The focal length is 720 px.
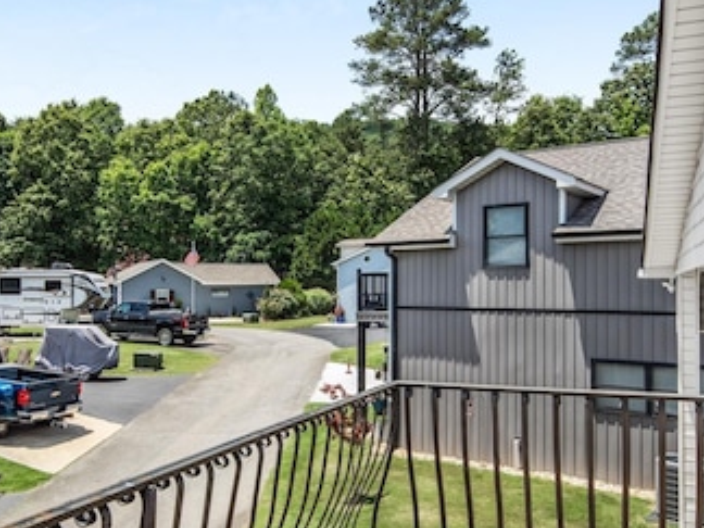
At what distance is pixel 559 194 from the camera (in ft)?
44.9

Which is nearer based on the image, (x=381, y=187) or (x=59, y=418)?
(x=59, y=418)

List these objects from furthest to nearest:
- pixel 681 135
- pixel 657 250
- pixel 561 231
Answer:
1. pixel 561 231
2. pixel 657 250
3. pixel 681 135

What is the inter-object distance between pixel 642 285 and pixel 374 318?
861cm

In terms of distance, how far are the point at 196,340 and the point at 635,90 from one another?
29.4 metres

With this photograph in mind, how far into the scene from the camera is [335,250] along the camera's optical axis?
42399mm

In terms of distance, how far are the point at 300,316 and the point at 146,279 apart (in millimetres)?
8458

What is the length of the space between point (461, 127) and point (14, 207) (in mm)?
29007

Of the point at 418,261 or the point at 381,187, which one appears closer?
the point at 418,261

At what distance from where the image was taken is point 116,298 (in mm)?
38140

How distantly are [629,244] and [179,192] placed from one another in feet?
126

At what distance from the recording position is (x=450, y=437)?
14.6m

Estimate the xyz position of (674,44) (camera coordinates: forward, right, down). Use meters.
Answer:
(4.83, 2.09, -1.44)

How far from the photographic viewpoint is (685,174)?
666cm

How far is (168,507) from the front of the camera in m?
10.7

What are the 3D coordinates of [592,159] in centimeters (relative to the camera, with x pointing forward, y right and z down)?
(1535, 495, -219)

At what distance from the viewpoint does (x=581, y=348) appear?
1338cm

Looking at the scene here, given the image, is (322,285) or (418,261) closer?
(418,261)

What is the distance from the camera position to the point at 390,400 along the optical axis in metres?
4.16

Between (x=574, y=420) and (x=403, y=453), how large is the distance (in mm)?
3286

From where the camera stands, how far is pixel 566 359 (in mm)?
13549

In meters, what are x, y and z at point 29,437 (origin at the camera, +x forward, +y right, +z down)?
(14.11, -6.48, 3.48)

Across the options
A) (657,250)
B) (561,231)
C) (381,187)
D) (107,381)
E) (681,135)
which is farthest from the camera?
(381,187)
